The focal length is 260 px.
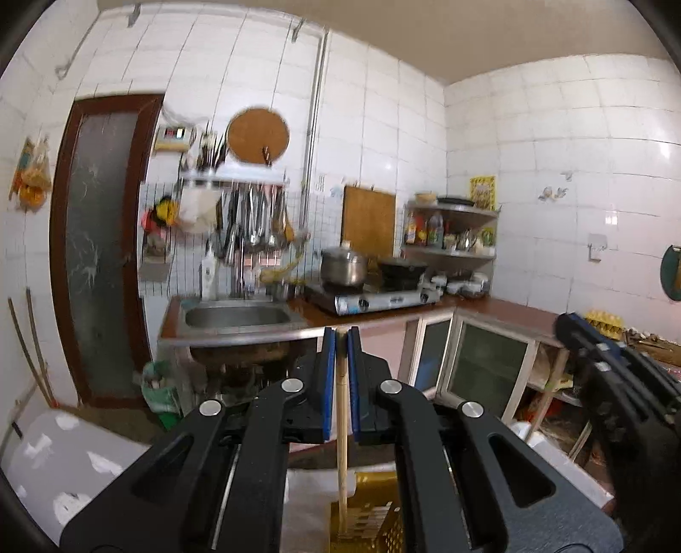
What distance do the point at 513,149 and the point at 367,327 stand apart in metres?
1.74

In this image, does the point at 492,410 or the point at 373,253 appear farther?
the point at 373,253

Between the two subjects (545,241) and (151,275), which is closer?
(151,275)

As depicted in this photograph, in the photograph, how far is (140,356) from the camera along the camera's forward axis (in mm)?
1124

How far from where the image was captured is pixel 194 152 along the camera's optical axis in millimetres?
1122

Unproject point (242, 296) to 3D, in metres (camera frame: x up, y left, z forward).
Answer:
(-0.135, 0.517, 1.323)

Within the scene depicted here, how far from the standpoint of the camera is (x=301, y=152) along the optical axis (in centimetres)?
144.8

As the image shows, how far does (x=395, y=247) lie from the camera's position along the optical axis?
75.16 inches

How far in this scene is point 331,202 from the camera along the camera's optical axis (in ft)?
5.26

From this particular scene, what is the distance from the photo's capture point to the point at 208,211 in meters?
1.12

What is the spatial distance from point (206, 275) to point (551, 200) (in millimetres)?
2211

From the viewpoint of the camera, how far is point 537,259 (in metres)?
1.47

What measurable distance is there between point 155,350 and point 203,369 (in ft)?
1.03

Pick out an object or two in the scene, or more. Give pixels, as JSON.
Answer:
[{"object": "pale wooden chopstick", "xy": [341, 426]}, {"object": "yellow slotted plastic basket", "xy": [370, 519]}]

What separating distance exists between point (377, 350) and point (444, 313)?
1.538 feet

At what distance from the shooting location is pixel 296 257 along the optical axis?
150.2cm

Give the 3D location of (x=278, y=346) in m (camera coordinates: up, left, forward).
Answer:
(-0.311, 0.253, 1.023)
